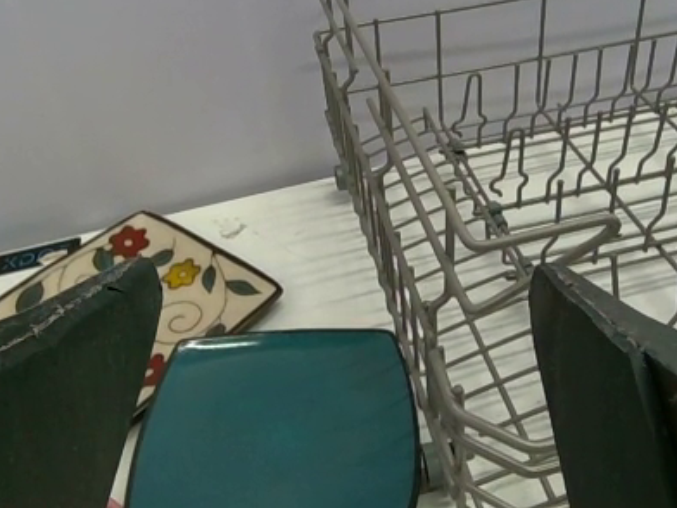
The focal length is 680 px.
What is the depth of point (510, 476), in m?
0.43
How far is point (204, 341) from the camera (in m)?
0.52
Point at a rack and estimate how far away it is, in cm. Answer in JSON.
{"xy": [513, 133], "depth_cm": 65.9}
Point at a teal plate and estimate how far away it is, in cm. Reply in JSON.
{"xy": [277, 462], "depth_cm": 44.0}
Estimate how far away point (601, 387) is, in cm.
10.2
